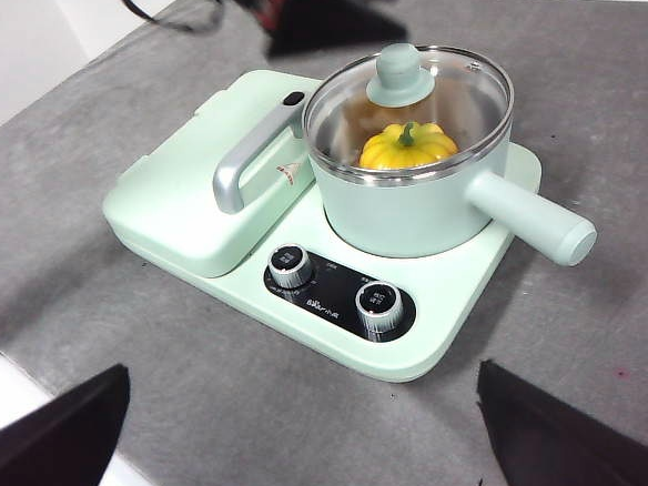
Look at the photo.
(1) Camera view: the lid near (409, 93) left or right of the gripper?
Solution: right
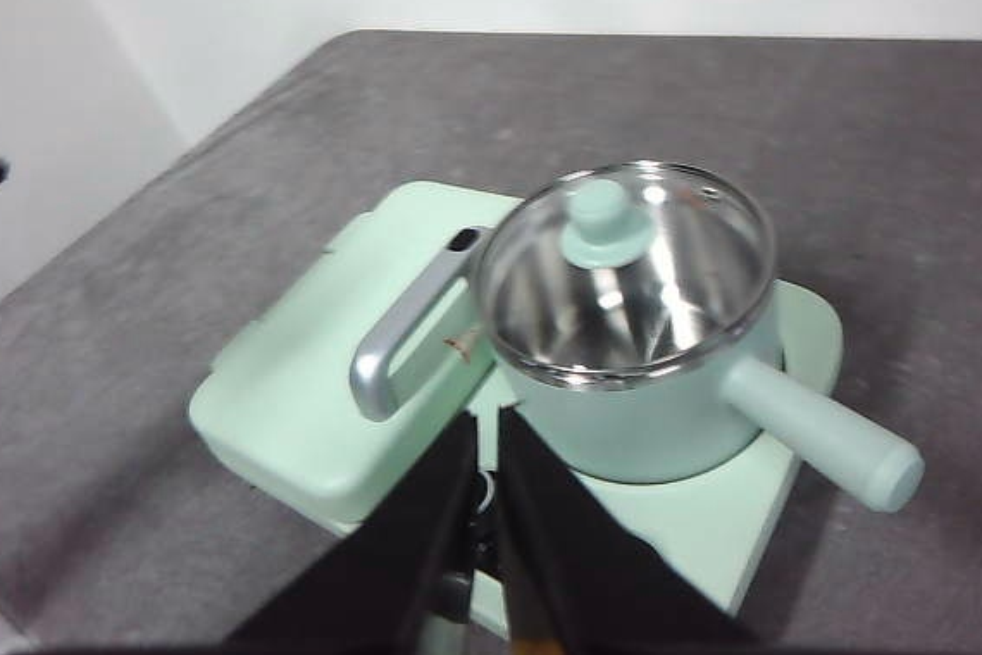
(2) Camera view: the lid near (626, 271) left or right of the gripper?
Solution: right
